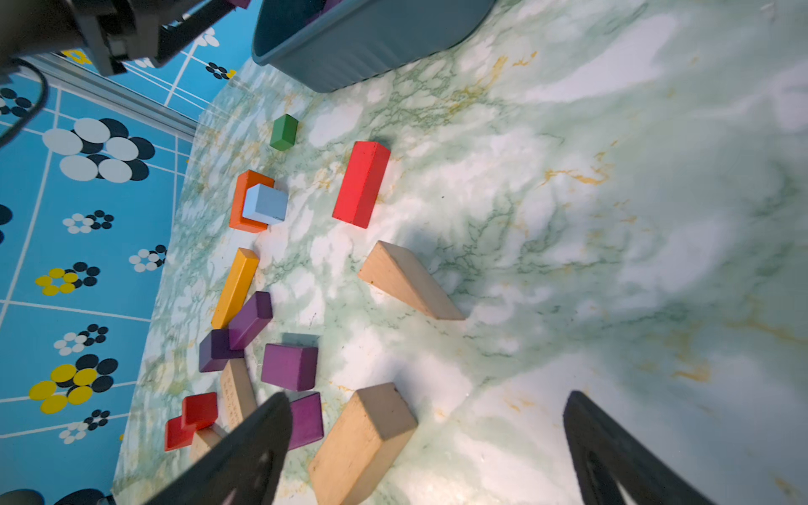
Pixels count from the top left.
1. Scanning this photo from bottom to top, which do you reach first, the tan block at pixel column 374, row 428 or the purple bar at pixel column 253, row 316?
the tan block
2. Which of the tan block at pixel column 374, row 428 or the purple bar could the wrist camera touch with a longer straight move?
the purple bar
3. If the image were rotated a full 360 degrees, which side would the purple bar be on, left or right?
left
